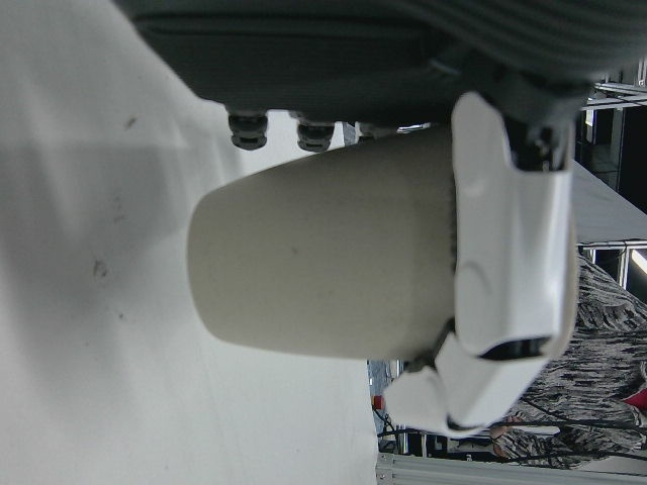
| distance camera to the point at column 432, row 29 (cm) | 7 |
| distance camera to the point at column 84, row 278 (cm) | 17 |
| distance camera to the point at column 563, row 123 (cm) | 7 |
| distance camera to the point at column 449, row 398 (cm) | 10 |
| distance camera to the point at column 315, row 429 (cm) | 44 |
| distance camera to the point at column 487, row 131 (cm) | 8 |
